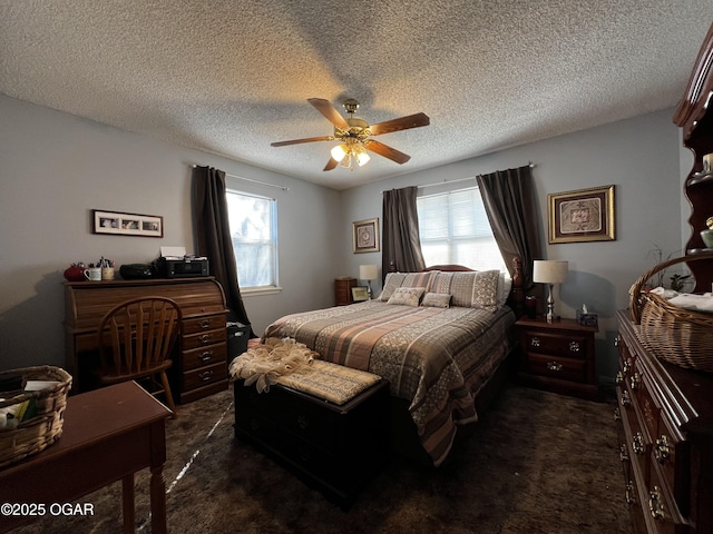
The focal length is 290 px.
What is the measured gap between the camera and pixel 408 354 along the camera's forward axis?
66.2 inches

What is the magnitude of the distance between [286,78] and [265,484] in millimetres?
2529

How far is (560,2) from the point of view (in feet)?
4.80

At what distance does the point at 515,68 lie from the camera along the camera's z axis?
1958mm

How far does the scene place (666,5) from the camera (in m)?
1.47

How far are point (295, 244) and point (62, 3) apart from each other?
310cm

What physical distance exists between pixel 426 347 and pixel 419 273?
6.83ft

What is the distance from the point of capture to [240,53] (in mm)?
1772

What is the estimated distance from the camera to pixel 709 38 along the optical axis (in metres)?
1.29

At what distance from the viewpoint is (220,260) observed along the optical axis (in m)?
3.30

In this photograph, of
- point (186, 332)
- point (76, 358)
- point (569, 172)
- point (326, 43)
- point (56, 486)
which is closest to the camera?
point (56, 486)

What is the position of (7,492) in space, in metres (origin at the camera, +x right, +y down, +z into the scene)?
(-0.77, 0.50, 0.63)

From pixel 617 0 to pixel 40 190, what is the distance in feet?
13.2

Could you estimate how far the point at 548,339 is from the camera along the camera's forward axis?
8.59 ft

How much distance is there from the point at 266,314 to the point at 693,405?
382cm

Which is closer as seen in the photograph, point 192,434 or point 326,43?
point 326,43

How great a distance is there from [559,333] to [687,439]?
2341mm

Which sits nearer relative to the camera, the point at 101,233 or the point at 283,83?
the point at 283,83

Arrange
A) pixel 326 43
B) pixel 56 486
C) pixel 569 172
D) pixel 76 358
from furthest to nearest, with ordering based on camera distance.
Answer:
pixel 569 172
pixel 76 358
pixel 326 43
pixel 56 486

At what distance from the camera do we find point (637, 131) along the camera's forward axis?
8.66 ft

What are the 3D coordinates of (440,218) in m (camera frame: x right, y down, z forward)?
(1.16, -0.67, 3.94)

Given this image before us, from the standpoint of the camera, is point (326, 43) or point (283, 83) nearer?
point (326, 43)

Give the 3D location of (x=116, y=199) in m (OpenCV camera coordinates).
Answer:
(-2.25, -0.63, 2.69)
